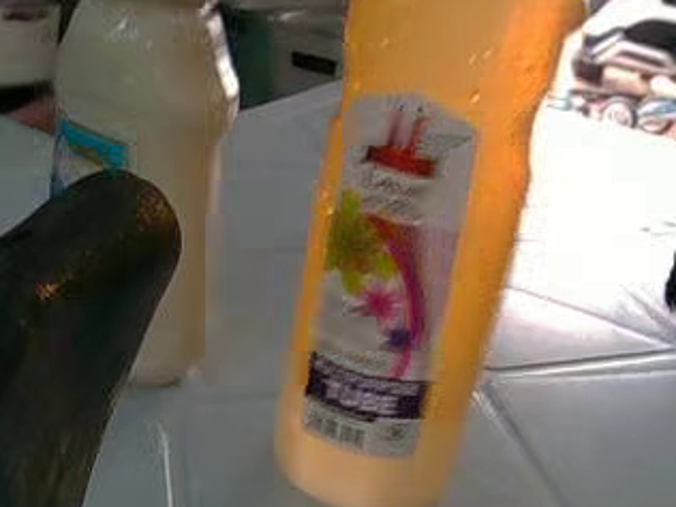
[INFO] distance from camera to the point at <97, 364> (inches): 3.2
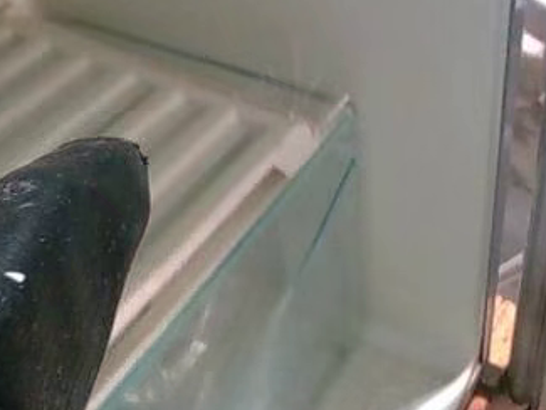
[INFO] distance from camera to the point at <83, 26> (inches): 16.7
